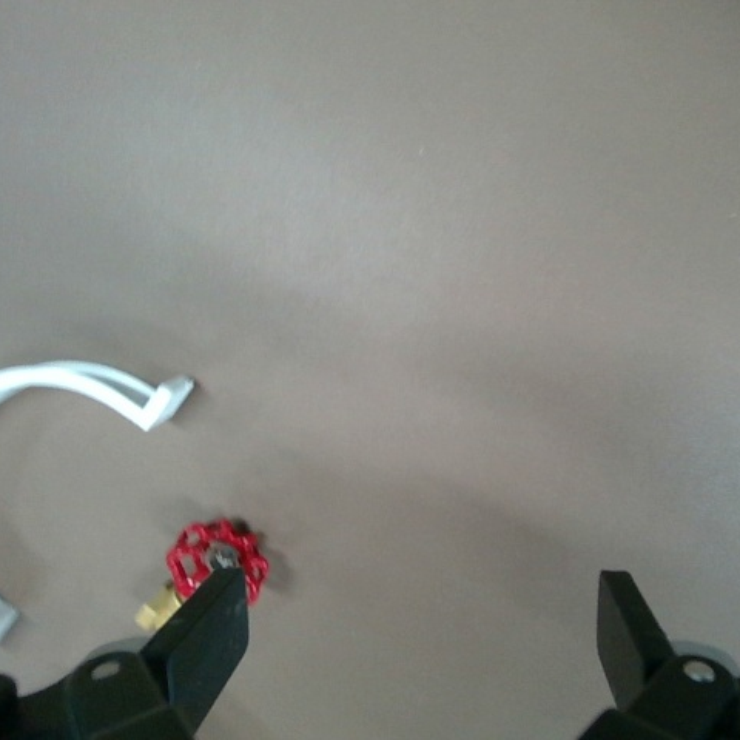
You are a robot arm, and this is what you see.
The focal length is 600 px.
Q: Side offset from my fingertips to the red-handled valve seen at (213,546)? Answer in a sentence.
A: The side-to-side move that centers the gripper on the red-handled valve seen at (213,546) is 117 millimetres to the left.
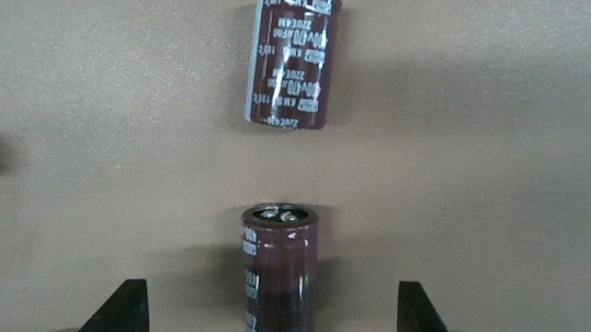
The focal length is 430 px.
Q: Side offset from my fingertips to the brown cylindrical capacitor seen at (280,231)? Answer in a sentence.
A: The side-to-side move that centers the gripper on the brown cylindrical capacitor seen at (280,231) is 3 millimetres to the right.
